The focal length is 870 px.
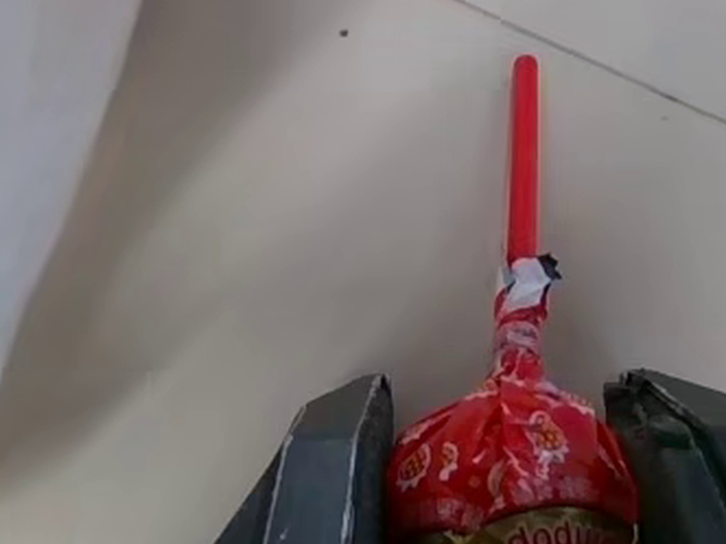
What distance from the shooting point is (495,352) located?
3.53 inches

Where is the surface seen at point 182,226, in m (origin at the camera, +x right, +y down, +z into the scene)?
(-0.022, -0.006, 0.111)

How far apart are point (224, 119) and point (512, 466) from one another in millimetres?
65

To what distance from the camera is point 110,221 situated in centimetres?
11.1

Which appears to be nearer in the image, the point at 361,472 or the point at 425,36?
the point at 361,472

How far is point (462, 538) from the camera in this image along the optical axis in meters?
0.076

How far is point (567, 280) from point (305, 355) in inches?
1.38

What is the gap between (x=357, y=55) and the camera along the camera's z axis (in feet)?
0.406

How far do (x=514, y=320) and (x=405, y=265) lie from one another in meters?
0.023

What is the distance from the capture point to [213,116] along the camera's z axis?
11.8 centimetres

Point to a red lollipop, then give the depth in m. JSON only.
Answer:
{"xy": [512, 501], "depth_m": 0.074}

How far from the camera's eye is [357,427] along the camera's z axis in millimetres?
76

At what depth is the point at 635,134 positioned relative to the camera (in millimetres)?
120

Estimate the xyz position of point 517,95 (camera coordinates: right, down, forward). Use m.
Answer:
(0.021, -0.024, 0.119)

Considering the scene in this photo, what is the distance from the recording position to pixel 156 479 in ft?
0.322

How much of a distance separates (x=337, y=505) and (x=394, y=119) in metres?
0.065

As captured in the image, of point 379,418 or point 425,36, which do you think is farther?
point 425,36

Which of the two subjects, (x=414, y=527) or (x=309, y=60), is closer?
(x=414, y=527)
